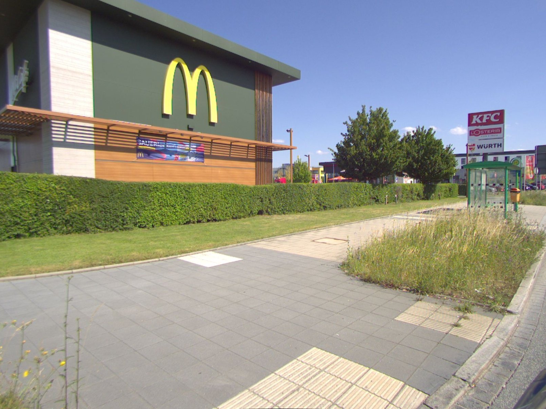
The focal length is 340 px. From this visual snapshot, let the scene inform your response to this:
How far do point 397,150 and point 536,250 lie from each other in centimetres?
1409

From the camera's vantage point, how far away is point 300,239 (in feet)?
30.2

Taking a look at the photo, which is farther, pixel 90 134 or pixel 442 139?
pixel 442 139

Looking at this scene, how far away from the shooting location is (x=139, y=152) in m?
16.8

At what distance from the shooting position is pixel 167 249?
754 cm

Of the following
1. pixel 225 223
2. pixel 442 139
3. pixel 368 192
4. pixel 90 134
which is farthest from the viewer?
pixel 442 139

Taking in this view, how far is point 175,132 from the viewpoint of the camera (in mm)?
17121

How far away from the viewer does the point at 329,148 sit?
2461 centimetres

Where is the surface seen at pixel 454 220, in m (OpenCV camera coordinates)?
(4.82, 0.40, 8.88)

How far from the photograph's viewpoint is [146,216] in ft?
35.9

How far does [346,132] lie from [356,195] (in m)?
6.27

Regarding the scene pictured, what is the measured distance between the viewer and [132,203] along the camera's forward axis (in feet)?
34.8

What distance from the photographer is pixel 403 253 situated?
6.69m

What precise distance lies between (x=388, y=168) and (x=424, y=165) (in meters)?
9.25

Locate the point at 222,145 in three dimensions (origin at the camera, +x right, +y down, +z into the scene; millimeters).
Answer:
(-3019, -3440, 20519)

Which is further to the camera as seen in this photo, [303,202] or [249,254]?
[303,202]

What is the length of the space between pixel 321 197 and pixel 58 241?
12043 millimetres

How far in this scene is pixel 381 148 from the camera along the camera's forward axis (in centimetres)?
2217

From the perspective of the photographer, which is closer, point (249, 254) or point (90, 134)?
point (249, 254)

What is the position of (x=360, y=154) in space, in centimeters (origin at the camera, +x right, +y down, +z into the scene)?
(578, -319, 2214)

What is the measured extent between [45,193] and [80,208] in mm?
924

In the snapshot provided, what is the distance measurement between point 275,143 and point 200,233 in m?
13.4

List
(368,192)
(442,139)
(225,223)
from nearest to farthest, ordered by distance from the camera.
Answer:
(225,223) → (368,192) → (442,139)
